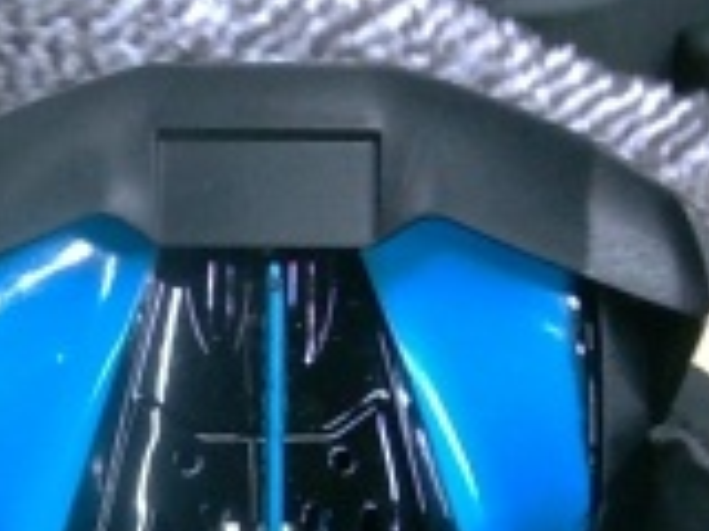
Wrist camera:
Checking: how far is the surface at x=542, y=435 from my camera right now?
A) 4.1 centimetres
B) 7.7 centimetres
B)
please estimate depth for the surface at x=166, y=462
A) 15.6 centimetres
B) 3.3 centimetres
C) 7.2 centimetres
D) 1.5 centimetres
C)
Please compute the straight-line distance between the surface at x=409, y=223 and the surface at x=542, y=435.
1.9 centimetres
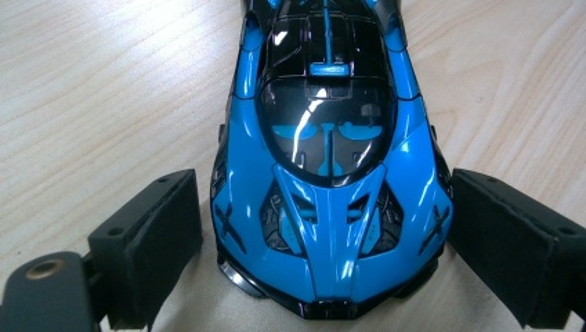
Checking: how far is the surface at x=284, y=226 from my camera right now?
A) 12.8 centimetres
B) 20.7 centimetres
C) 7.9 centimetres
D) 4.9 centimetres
C)
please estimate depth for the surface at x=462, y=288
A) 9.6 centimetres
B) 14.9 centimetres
A)
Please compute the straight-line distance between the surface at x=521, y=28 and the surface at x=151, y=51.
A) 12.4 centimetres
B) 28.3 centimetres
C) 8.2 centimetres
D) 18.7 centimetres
D)
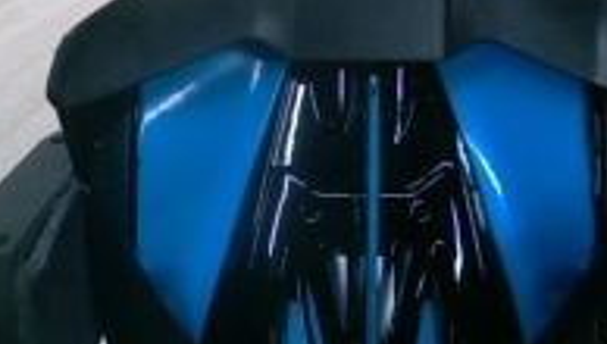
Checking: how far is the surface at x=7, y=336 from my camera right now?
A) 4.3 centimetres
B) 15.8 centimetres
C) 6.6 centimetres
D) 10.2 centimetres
C)
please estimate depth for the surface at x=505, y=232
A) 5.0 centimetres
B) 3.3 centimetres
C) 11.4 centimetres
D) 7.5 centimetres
D)
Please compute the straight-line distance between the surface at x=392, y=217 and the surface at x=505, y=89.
1.8 centimetres
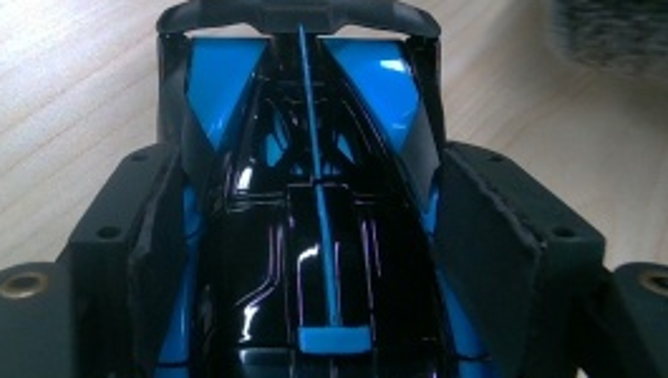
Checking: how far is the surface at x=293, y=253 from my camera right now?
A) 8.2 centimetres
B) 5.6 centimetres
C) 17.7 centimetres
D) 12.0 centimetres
A)
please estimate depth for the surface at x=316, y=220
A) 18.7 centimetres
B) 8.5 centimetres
B)
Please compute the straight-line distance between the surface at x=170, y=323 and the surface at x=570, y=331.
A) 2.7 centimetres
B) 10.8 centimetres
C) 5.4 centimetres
C)
